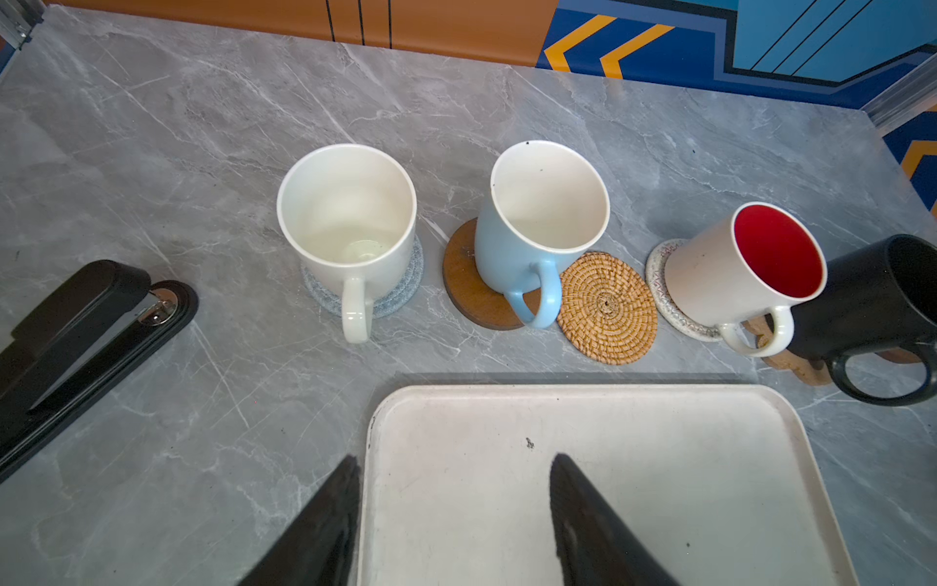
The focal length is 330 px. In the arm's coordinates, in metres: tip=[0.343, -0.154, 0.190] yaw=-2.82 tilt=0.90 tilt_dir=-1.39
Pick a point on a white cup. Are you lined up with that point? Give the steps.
White cup: at (346, 198)
Where the gripper would land if lowered vertically: (416, 456)
Error right in the image ≈ -0.063 m
Error up in the image ≈ 0.166 m
Image right, in the arm's axes = (cos(yaw), sin(yaw)) = (cos(-2.82), sin(-2.82)) = (-0.949, -0.316)
Image up, in the arm's axes = (-sin(yaw), cos(yaw)) = (0.316, -0.949)
Move = error right × image right + error up × image up = -0.063 × (-0.949, -0.316) + 0.166 × (0.316, -0.949) = (0.112, -0.138) m
Goal = tip + move = (0.343, -0.154) + (0.112, -0.138) = (0.455, -0.292) m
Length of the move = √(0.112² + (-0.138)²) = 0.178 m
Lined up (within 0.02 m)? 0.178 ≥ 0.02, so no
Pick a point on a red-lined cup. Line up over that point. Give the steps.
Red-lined cup: at (737, 287)
Where the gripper would land if lowered vertically: (416, 456)
Error right in the image ≈ 0.252 m
Error up in the image ≈ 0.114 m
Image right, in the arm's axes = (cos(yaw), sin(yaw)) = (cos(-2.82), sin(-2.82)) = (-0.949, -0.316)
Image up, in the arm's axes = (-sin(yaw), cos(yaw)) = (0.316, -0.949)
Move = error right × image right + error up × image up = 0.252 × (-0.949, -0.316) + 0.114 × (0.316, -0.949) = (-0.203, -0.188) m
Goal = tip + move = (0.343, -0.154) + (-0.203, -0.188) = (0.140, -0.342) m
Length of the move = √((-0.203)² + (-0.188)²) = 0.277 m
Lined up before moving (within 0.02 m)? 0.277 ≥ 0.02, so no
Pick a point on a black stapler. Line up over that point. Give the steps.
Black stapler: at (105, 320)
Where the gripper would land if lowered vertically: (416, 456)
Error right in the image ≈ -0.207 m
Error up in the image ≈ 0.080 m
Image right, in the arm's axes = (cos(yaw), sin(yaw)) = (cos(-2.82), sin(-2.82)) = (-0.949, -0.316)
Image up, in the arm's axes = (-sin(yaw), cos(yaw)) = (0.316, -0.949)
Move = error right × image right + error up × image up = -0.207 × (-0.949, -0.316) + 0.080 × (0.316, -0.949) = (0.222, -0.011) m
Goal = tip + move = (0.343, -0.154) + (0.222, -0.011) = (0.565, -0.165) m
Length of the move = √(0.222² + (-0.011)²) = 0.222 m
Lined up before moving (within 0.02 m)? 0.222 ≥ 0.02, so no
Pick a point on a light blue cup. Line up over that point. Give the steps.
Light blue cup: at (544, 208)
Where the gripper would land if lowered vertically: (416, 456)
Error right in the image ≈ 0.095 m
Error up in the image ≈ 0.173 m
Image right, in the arm's axes = (cos(yaw), sin(yaw)) = (cos(-2.82), sin(-2.82)) = (-0.949, -0.316)
Image up, in the arm's axes = (-sin(yaw), cos(yaw)) = (0.316, -0.949)
Move = error right × image right + error up × image up = 0.095 × (-0.949, -0.316) + 0.173 × (0.316, -0.949) = (-0.035, -0.194) m
Goal = tip + move = (0.343, -0.154) + (-0.035, -0.194) = (0.308, -0.348) m
Length of the move = √((-0.035)² + (-0.194)²) = 0.197 m
Lined up before moving (within 0.02 m)? 0.197 ≥ 0.02, so no
